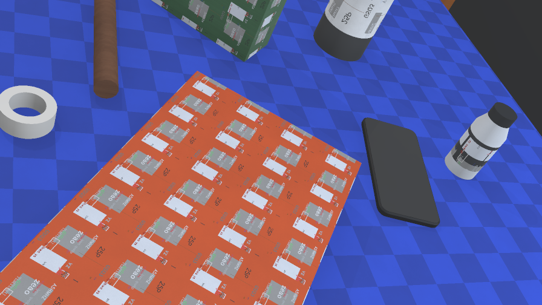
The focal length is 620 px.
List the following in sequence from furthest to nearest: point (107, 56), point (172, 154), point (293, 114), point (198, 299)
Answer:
point (293, 114) → point (107, 56) → point (172, 154) → point (198, 299)

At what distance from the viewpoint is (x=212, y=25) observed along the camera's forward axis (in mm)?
760

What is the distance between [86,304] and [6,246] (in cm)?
10.9

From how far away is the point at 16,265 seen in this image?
41.3 cm

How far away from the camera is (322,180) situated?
58.4cm

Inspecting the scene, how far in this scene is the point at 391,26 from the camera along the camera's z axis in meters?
0.982

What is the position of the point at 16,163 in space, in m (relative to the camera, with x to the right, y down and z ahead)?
(-0.220, 0.010, 0.535)

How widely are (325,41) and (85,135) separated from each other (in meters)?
0.386

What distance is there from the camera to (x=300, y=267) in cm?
50.1

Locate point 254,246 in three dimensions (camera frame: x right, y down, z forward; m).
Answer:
(-0.013, 0.076, 0.498)

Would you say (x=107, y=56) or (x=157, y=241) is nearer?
(x=157, y=241)

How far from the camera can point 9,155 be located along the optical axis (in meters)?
0.538

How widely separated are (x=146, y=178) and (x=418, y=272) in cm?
29.3

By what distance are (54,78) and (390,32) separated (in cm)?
54.0

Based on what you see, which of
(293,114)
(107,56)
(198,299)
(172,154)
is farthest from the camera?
(293,114)

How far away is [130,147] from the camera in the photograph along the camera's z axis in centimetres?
52.5

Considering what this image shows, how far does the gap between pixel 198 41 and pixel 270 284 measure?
38.0cm

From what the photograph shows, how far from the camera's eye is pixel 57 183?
0.536 m

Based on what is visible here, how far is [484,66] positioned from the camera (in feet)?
3.286

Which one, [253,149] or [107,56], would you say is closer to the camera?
[253,149]

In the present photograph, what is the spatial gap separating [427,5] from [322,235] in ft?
2.255

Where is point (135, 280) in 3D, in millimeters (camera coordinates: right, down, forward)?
(-96, 91, 438)
